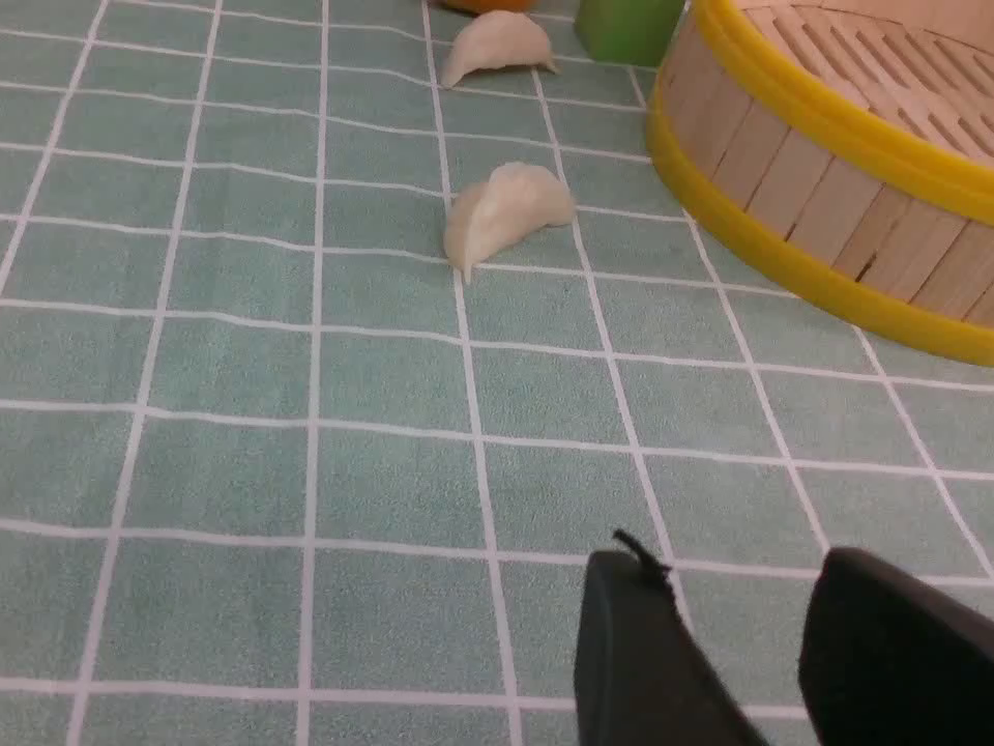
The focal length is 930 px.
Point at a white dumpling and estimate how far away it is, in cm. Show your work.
Position in the image: (518, 203)
Edges: (483, 182), (517, 240)
Span in the image = sqrt((517 - 483)^2 + (240 - 182)^2) = 67 px
Real span: about 2.4 cm
Distance from the camera = focal length * real span / span in the image = 930 * 2.4 / 67 = 33.3 cm
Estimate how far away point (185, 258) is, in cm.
30.3
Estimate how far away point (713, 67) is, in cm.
33.4
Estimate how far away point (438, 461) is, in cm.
25.9
